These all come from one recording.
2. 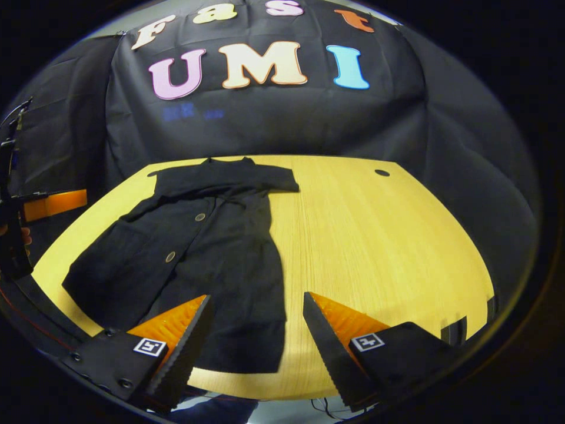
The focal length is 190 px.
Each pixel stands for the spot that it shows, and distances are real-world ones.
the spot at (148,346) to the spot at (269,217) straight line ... 30.7 centimetres
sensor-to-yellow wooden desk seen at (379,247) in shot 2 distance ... 29.0 centimetres
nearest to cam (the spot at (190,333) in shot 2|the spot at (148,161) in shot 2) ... the spot at (190,333) in shot 2
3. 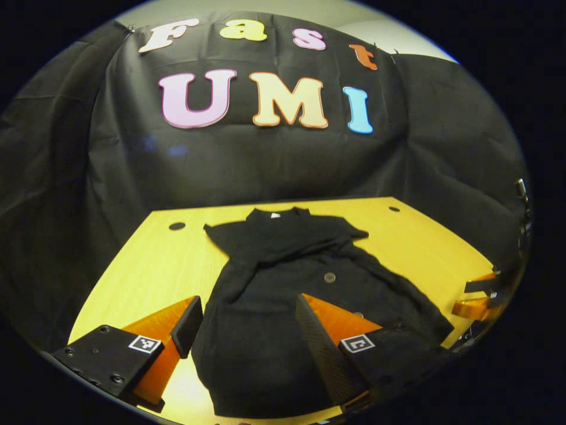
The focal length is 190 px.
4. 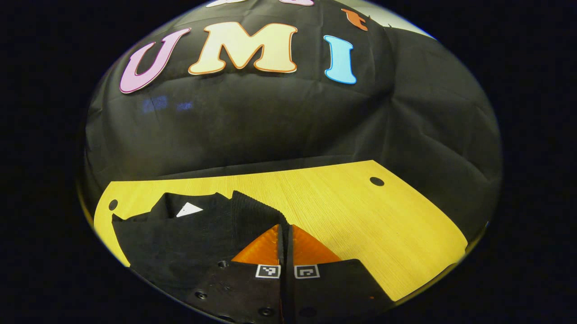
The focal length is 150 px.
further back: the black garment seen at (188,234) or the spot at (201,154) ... the spot at (201,154)
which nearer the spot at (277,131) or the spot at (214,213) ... the spot at (214,213)
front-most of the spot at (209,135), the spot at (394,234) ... the spot at (394,234)
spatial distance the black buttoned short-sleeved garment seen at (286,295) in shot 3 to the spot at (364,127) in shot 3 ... 86.5 centimetres
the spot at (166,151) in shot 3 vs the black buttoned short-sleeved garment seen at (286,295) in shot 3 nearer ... the black buttoned short-sleeved garment seen at (286,295) in shot 3
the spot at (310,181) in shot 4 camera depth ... 37.7 centimetres
